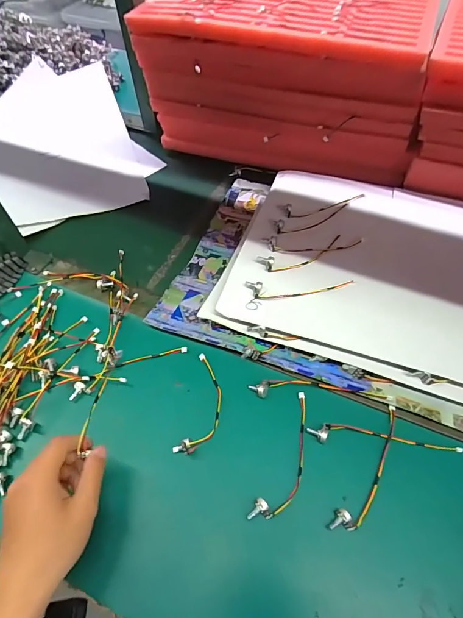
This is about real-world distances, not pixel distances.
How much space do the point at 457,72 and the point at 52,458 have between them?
2.475ft

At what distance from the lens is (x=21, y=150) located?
85.6cm

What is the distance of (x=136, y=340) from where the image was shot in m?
0.520

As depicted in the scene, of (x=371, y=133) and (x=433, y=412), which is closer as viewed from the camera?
(x=433, y=412)

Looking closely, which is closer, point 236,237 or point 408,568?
point 408,568

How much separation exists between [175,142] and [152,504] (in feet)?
2.301

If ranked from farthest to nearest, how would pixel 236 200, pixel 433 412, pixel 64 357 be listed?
pixel 236 200
pixel 64 357
pixel 433 412

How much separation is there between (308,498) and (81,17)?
2.823 meters

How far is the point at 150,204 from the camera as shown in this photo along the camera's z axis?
727 mm

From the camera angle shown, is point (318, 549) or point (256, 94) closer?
point (318, 549)

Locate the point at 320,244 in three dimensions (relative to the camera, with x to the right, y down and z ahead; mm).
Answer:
(145, -104, 590)

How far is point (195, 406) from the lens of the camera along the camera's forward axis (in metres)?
0.465

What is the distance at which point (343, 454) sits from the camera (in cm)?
42.6

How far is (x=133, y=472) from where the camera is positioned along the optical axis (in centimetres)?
42.5

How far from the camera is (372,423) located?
1.482 feet

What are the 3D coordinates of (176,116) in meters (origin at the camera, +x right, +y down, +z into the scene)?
(-0.112, -0.396, 0.750)

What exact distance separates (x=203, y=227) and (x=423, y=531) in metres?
0.552

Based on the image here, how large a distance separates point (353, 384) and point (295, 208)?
0.315m

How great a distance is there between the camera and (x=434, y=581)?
14.34 inches

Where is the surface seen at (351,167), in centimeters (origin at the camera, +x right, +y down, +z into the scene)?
(22.7, -26.9, 69.1)

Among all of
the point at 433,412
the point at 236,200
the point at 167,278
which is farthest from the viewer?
the point at 236,200

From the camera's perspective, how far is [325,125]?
66.0 centimetres

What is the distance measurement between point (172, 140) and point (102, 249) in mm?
313
